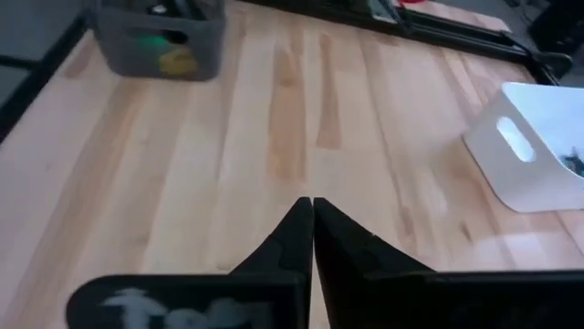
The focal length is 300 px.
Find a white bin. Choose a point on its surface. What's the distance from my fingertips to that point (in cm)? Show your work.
Where the fingertips would meet: pixel (319, 213), depth: about 10.9 cm
White bin: pixel (526, 132), depth: about 31.4 cm
Forward = object depth - fingertip depth = 31.4 - 10.9 = 20.5 cm
Right of the fingertips: about 24.1 cm
Down from the fingertips: about -5.1 cm
Total distance = sqrt(forward^2 + right^2 + down^2) = sqrt(20.5^2 + 24.1^2 + (-5.1)^2) = 32.0 cm
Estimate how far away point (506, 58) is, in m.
0.559
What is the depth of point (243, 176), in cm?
29.2
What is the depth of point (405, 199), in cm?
32.0
